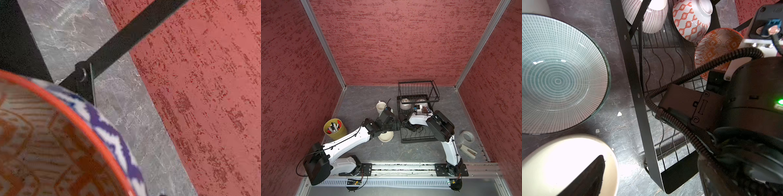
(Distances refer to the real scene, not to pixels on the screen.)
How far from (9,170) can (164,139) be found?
323 millimetres

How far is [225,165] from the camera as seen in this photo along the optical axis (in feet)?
1.56

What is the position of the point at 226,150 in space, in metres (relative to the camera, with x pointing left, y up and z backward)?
(-0.178, -0.086, -0.473)

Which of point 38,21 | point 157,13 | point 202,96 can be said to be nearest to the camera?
point 157,13

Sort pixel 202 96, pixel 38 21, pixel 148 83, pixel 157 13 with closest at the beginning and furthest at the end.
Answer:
1. pixel 157 13
2. pixel 38 21
3. pixel 202 96
4. pixel 148 83

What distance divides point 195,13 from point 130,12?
0.15m

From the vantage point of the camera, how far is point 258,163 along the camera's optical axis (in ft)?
1.47

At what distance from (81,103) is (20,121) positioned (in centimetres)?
5.9

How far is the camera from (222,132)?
47.6 cm

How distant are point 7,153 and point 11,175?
11mm

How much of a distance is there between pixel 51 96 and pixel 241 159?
1.499ft

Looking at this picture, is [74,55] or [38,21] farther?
[74,55]

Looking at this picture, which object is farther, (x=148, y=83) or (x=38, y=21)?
(x=148, y=83)

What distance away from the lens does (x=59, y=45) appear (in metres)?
0.33

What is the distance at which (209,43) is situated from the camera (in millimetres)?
483

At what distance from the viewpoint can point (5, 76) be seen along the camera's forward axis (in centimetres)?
7.9

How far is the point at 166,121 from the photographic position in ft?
1.75

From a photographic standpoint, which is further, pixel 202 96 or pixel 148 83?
pixel 148 83

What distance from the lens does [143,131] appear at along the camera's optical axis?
39.5 centimetres

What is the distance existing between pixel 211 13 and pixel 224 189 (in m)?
0.31

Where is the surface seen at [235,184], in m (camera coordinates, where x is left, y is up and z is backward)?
(-0.190, -0.142, -0.467)

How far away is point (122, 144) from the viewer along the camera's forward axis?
7.9 centimetres

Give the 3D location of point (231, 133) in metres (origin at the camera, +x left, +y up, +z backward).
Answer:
(-0.186, -0.057, -0.468)
